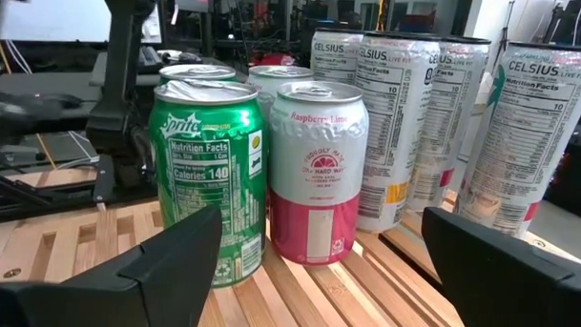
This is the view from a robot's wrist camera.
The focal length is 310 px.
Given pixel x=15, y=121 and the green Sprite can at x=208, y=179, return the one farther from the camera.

Pixel x=15, y=121, by depth.

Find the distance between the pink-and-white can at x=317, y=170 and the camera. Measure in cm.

The depth is 18.4 cm.

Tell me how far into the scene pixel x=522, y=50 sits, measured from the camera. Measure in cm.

Its depth is about 19.6 cm.

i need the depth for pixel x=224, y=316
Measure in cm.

18.4 cm from the camera.

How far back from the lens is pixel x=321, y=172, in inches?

Its depth is about 7.3 in.

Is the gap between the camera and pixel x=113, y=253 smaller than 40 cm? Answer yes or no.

yes

